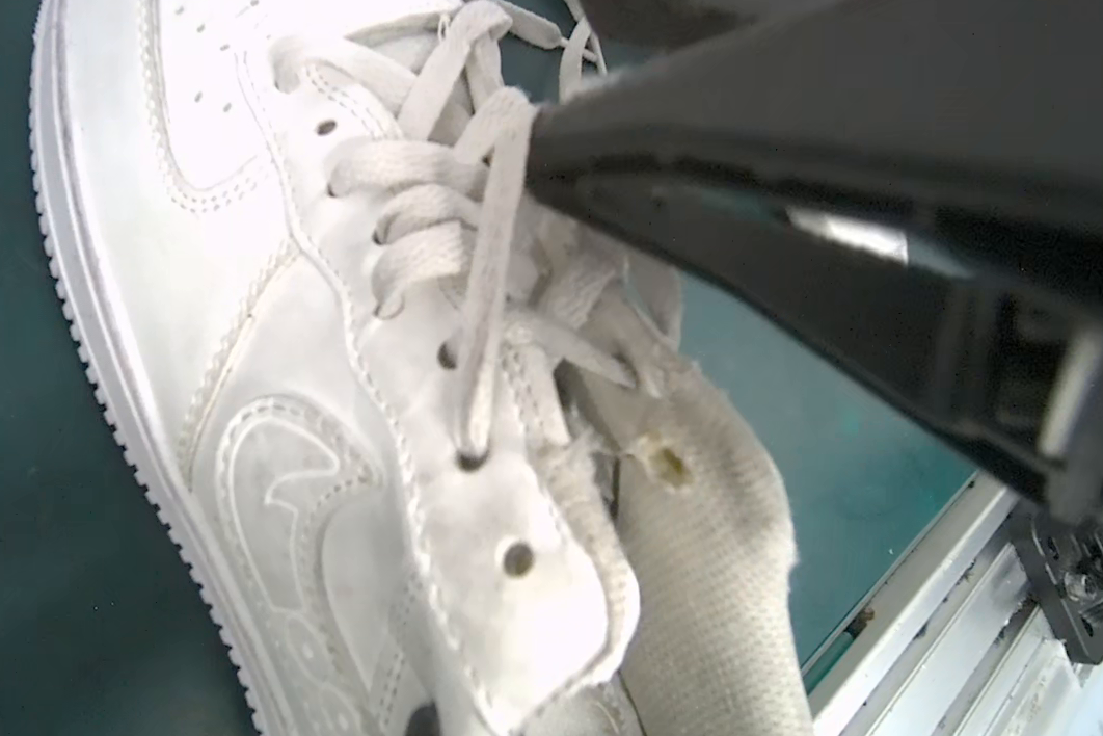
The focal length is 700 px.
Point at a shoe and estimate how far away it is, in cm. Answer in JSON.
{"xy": [389, 376], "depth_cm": 10.0}
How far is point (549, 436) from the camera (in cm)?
9.3
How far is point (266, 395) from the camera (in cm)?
11.0
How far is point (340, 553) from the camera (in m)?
0.10
